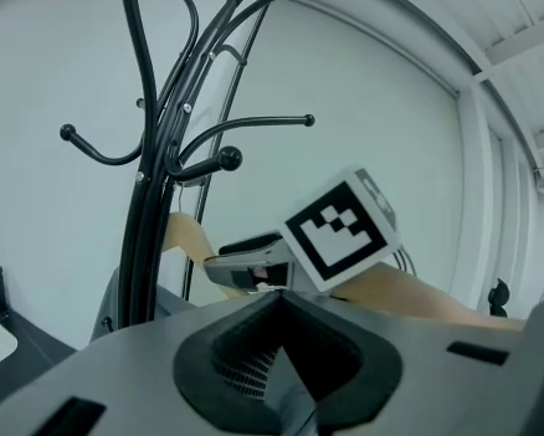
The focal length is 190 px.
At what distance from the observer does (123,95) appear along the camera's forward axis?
16.49 inches

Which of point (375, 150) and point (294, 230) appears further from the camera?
point (375, 150)

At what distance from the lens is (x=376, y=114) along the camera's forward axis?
0.795m

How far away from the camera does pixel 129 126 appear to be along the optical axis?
0.431 meters

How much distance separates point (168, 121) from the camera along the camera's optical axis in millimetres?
201

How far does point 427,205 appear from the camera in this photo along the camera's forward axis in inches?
34.89

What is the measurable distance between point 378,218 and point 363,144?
32.95 inches

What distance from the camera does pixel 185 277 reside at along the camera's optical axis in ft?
2.115

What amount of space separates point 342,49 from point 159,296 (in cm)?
125.7

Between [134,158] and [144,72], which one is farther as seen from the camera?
[134,158]

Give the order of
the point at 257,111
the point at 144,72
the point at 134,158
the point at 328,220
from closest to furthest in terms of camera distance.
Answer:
1. the point at 328,220
2. the point at 144,72
3. the point at 134,158
4. the point at 257,111

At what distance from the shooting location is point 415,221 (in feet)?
2.844

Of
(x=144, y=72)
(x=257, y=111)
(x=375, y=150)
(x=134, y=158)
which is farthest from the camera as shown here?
(x=375, y=150)

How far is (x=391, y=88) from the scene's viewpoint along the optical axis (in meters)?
0.814

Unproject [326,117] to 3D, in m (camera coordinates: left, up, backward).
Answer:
(-0.238, 0.444, -0.741)

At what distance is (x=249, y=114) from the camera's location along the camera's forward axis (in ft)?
2.233

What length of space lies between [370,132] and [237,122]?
804mm

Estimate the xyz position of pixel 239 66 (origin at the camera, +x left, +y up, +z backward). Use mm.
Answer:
(147, 646, -655)

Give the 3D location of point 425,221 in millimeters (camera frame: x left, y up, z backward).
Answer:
(-871, -33, -886)

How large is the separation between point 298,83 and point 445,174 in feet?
3.523

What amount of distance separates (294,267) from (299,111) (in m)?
0.762

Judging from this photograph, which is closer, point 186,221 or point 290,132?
point 186,221

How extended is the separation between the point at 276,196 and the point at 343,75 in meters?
0.718
